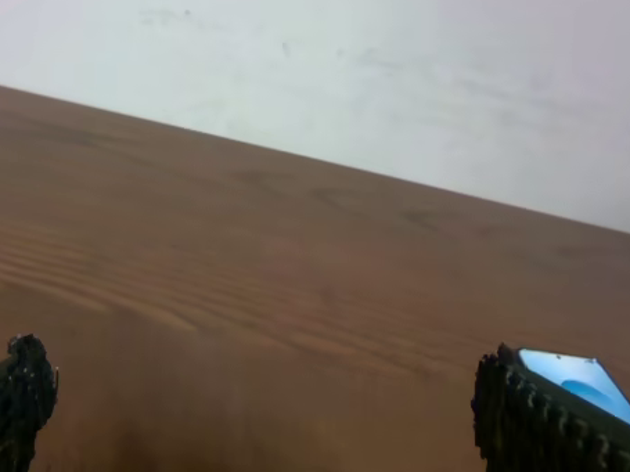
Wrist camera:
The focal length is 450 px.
In the direction the gripper is pointing, how far off is the phone near [575, 373], in m? Digits only.
Answer: 0.194
Gripper needs to go left or right to reach the phone near [575, 373]?
Answer: right
